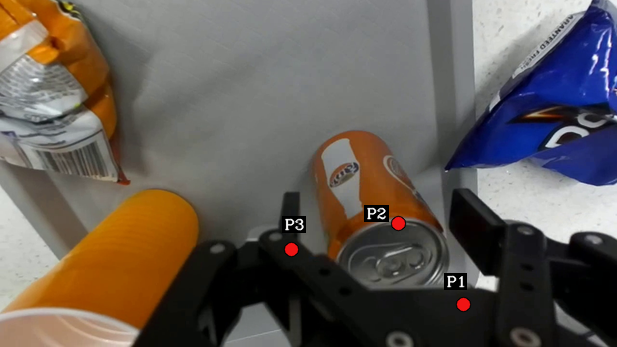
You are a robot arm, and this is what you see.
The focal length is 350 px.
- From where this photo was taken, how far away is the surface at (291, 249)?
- 113 millimeters
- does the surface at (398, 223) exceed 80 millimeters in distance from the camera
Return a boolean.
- True
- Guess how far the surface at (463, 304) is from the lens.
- 91 millimeters
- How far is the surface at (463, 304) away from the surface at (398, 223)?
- 71 millimeters
